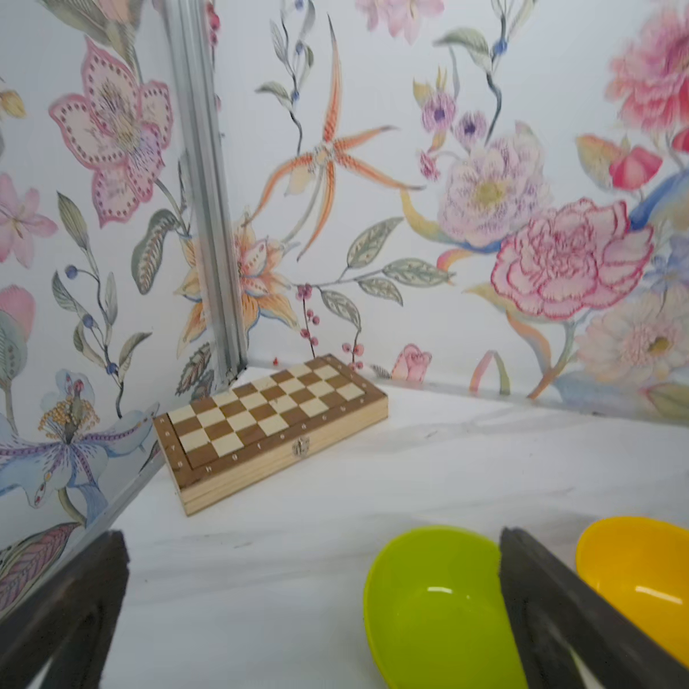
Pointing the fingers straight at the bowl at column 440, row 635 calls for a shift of 0.082 metres to the right and 0.183 metres down.
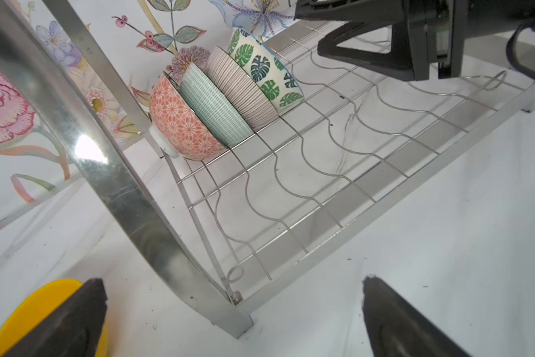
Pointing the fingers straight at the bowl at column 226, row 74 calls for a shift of 0.005 metres to the left and 0.019 metres up.
